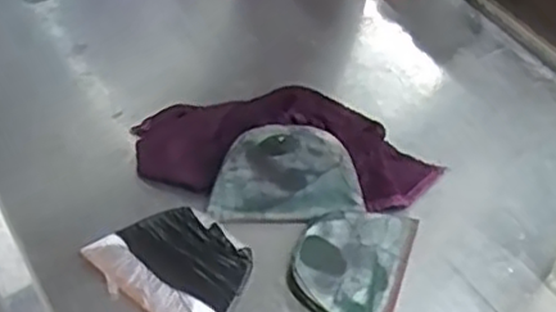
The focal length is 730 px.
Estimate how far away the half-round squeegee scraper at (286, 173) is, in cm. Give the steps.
Opposite edges: (208, 200), (363, 200)
True size ≈ 8.9 cm
Apparent size = 363 − 208 = 155 px
Distance = focal length × true size ÷ apparent size = 730 × 8.9 ÷ 155 = 41.9 cm
